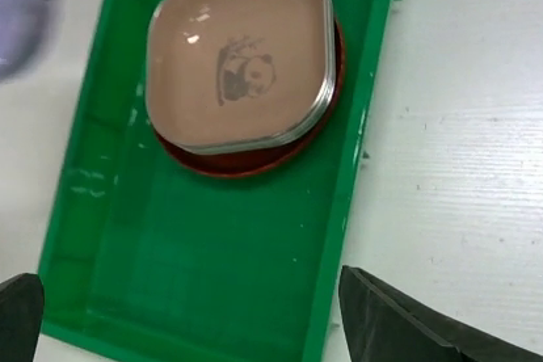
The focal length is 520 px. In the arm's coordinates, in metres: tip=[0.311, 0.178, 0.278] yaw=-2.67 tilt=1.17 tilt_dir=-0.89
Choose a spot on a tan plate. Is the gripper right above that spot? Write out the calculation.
Tan plate: pixel (241, 72)
Going straight down, the gripper lands at: (362, 319)
Error right in the picture ~ -0.070 m
Error up in the picture ~ 0.192 m
Picture right, in the arm's axes = (cos(yaw), sin(yaw)) = (cos(-2.67), sin(-2.67)) = (-0.891, -0.454)
Picture up, in the arm's axes = (-sin(yaw), cos(yaw)) = (0.454, -0.891)
Move = error right * picture right + error up * picture up = -0.070 * (-0.891, -0.454) + 0.192 * (0.454, -0.891) = (0.150, -0.139) m
Goal = tip + move = (0.311, 0.178) + (0.150, -0.139) = (0.461, 0.039) m
Length of the move = sqrt(0.150**2 + (-0.139)**2) = 0.205 m
Lined up (within 0.02 m)? 0.205 >= 0.02, so no
